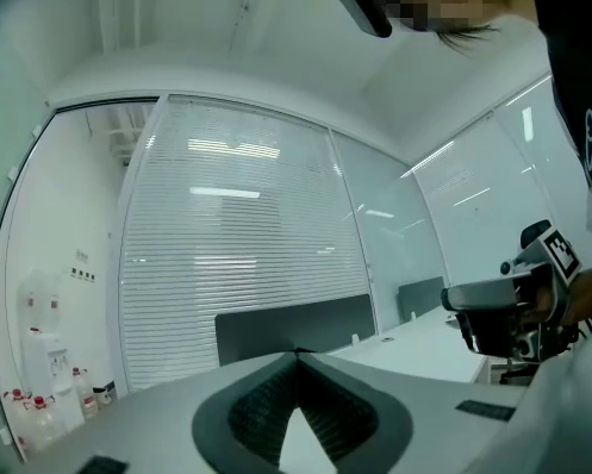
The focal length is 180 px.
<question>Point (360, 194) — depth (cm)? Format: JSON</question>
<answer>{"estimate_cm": 125.7}</answer>
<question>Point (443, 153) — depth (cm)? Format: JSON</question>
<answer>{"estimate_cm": 159.1}</answer>
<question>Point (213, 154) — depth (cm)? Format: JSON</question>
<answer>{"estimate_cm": 88.7}</answer>
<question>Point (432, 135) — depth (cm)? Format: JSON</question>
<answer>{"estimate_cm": 165.4}</answer>
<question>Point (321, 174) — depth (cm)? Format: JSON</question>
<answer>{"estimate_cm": 116.5}</answer>
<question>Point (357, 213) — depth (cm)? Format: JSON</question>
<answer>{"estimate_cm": 116.3}</answer>
